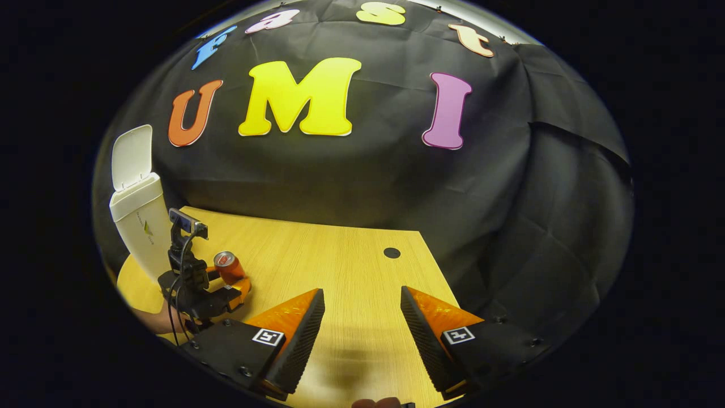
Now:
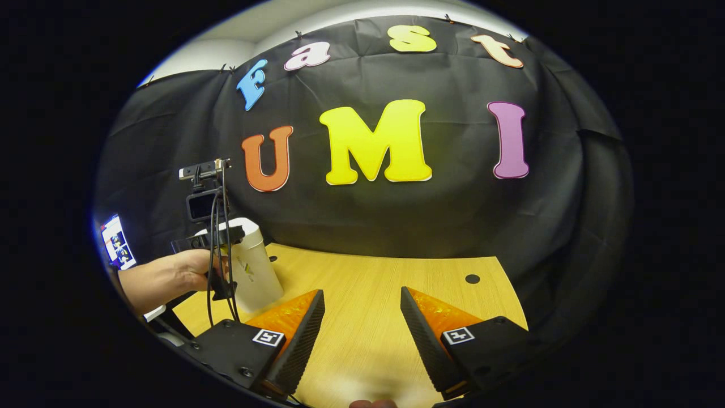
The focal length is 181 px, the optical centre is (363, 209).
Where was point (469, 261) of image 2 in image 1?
[388, 233]
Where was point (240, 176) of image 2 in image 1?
[162, 131]
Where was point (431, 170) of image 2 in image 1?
[351, 125]
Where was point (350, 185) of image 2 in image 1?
[262, 136]
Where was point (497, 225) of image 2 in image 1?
[420, 196]
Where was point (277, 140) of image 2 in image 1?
[204, 94]
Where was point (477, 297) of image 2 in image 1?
[398, 273]
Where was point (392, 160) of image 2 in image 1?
[310, 112]
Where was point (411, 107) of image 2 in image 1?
[346, 65]
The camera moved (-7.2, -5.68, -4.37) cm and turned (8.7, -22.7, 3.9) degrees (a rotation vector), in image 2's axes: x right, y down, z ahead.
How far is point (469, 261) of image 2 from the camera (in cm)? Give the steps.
In image 1: (388, 233)
Lens distortion: too large to triangulate
Depth by eye ≈ 61.1 cm
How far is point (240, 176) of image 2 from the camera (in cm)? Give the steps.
In image 1: (162, 131)
Lens distortion: too large to triangulate
Depth by eye ≈ 67.7 cm
